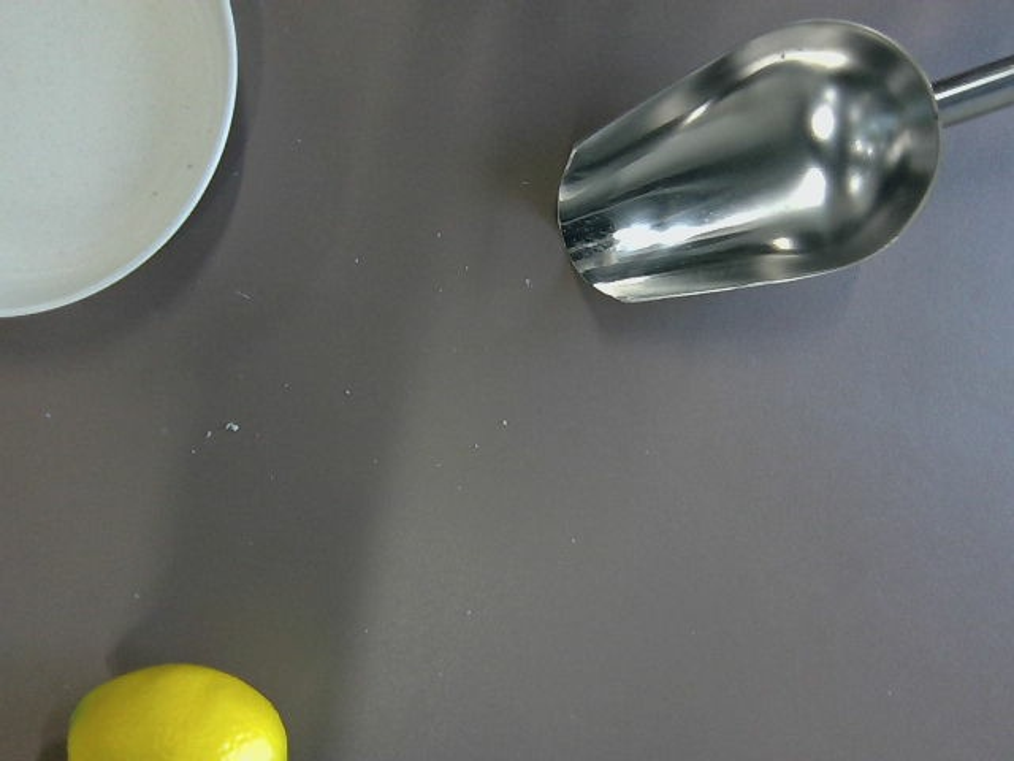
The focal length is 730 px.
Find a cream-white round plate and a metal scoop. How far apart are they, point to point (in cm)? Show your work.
Cream-white round plate: pixel (97, 143), depth ≈ 31.2 cm
Metal scoop: pixel (745, 160), depth ≈ 29.8 cm
Difference across the image ≈ 27.2 cm
Depth difference = 31.2 − 29.8 = 1.4 cm
Distance = √(difference across the image² + depth difference²) = √(27.2² + 1.4²) = 27.2 cm
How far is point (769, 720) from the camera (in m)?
0.337
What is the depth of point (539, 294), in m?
0.323
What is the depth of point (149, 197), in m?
0.313
